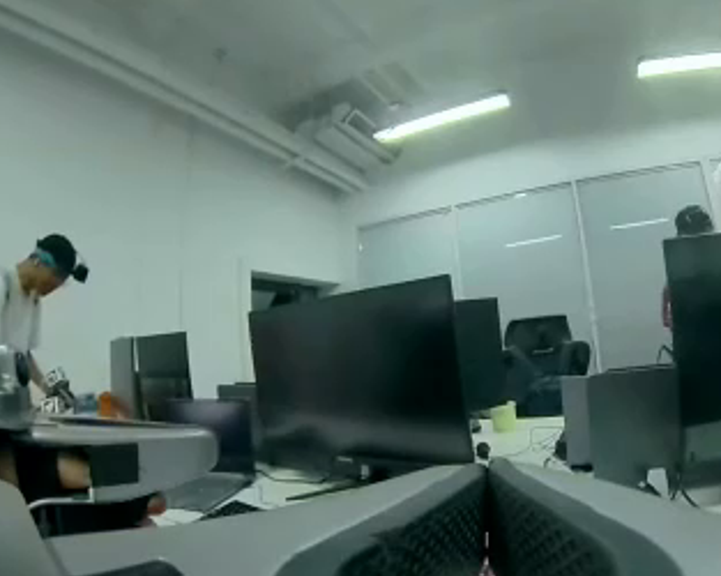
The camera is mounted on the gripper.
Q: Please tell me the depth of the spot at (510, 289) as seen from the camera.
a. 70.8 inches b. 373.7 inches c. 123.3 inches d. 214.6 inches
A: c
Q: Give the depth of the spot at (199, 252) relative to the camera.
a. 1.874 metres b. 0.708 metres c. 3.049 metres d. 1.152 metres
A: c
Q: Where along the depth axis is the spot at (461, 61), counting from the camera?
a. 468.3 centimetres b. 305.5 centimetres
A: b
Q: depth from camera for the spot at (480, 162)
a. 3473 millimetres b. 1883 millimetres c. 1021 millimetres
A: a
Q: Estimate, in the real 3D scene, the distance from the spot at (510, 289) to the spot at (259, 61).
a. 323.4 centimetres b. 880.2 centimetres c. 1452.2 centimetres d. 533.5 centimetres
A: a
